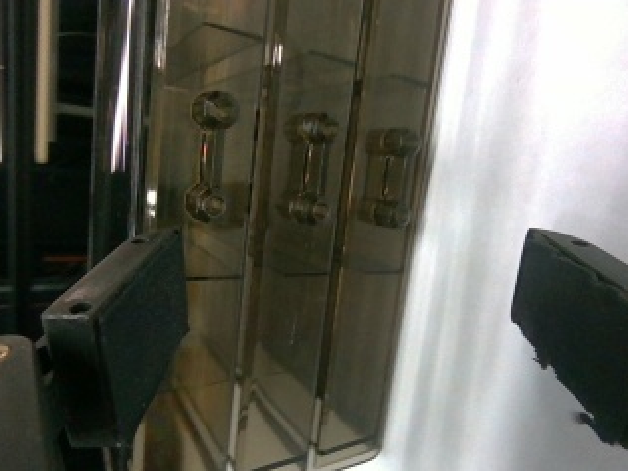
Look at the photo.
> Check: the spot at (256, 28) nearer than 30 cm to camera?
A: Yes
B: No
A: Yes
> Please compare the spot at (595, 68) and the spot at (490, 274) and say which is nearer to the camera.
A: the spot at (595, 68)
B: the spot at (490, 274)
A: the spot at (595, 68)
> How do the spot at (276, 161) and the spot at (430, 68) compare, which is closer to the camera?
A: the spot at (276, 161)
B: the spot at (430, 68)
A: the spot at (276, 161)
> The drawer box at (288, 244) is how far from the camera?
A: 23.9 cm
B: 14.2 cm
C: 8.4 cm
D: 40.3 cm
B: 14.2 cm
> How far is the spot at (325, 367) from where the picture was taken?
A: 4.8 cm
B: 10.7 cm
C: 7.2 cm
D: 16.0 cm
D: 16.0 cm
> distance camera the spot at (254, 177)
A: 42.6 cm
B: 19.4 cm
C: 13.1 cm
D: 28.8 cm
C: 13.1 cm
